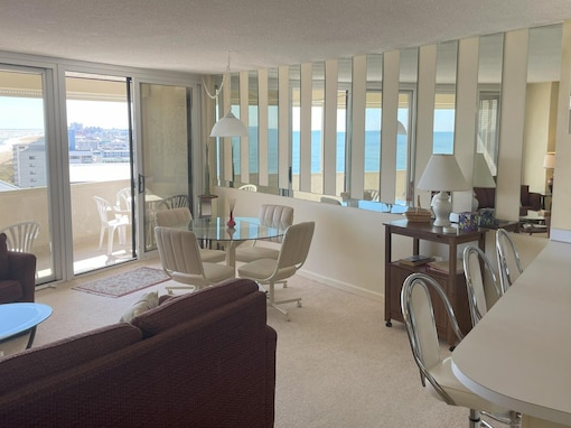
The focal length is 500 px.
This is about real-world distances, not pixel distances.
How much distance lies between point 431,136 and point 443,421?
242 cm

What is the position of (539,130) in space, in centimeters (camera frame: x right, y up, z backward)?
(190, 63, -377)

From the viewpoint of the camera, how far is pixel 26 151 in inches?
200

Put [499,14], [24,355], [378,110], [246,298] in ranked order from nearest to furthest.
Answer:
1. [24,355]
2. [246,298]
3. [499,14]
4. [378,110]

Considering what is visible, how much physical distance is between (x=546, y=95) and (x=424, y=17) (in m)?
1.18

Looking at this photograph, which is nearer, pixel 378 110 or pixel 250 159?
pixel 378 110

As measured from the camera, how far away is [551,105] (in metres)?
3.67

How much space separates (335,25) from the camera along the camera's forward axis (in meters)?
3.44

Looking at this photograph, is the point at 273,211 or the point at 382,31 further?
the point at 273,211

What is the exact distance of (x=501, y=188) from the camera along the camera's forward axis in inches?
159

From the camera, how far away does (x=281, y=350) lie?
3838 mm

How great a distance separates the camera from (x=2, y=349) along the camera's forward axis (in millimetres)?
3891

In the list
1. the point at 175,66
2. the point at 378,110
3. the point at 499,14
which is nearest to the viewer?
the point at 499,14

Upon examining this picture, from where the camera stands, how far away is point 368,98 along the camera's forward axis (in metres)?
4.85

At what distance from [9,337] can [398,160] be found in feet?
11.2

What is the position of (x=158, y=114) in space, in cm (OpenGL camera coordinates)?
(-165, 129, -642)

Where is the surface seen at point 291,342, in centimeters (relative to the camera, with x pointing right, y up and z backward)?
(5, -101, -399)

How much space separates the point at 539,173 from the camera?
12.4 feet

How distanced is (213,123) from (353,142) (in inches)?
97.9

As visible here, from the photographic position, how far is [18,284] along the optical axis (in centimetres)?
411

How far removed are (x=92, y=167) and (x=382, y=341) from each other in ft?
13.8

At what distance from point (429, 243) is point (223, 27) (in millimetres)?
2538

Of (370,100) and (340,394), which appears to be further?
(370,100)
